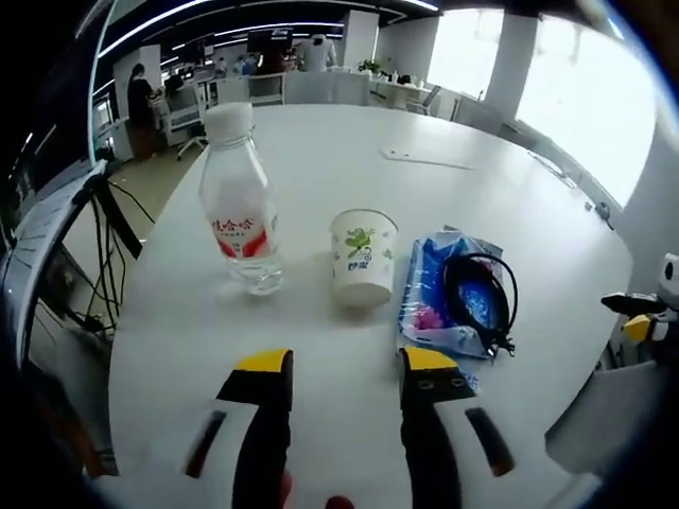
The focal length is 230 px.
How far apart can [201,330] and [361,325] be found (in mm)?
163

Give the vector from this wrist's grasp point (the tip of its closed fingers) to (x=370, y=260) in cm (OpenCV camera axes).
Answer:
(2.3, -4.4, 6.7)

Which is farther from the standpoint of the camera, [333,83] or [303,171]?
[333,83]

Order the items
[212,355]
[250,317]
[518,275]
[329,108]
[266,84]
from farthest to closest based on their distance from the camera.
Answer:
1. [266,84]
2. [329,108]
3. [518,275]
4. [250,317]
5. [212,355]

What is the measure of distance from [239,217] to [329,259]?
0.136m

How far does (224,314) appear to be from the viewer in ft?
0.646

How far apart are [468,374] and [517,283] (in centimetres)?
18.4

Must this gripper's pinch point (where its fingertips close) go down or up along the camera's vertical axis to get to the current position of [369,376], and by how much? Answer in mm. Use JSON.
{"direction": "down", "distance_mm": 59}

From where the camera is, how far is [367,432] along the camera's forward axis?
140 mm

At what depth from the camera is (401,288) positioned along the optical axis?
0.795 ft

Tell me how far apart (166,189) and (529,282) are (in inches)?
101.98

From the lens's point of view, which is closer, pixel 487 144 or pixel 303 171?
pixel 303 171

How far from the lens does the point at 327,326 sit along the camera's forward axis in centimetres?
20.5

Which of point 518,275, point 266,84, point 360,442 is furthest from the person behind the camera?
point 266,84

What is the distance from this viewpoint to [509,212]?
1.306 ft

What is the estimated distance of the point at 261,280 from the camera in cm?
19.6

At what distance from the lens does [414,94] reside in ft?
9.181

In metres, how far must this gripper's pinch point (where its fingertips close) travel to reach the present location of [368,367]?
0.080

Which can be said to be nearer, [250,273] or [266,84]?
[250,273]

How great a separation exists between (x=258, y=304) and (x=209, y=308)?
56 mm

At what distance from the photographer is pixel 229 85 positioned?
358.2 centimetres

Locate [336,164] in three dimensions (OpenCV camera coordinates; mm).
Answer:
(-20, -175, 421)

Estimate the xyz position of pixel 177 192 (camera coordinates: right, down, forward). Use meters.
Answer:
(-0.324, -0.116, 0.327)

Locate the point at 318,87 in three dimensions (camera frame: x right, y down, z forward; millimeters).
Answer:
(-136, -806, 868)

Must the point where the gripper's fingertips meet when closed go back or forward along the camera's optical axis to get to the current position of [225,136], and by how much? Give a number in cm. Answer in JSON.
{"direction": "back", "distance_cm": 1.9}

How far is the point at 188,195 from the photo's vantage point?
1.054ft

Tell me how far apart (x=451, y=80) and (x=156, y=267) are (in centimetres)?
460.0
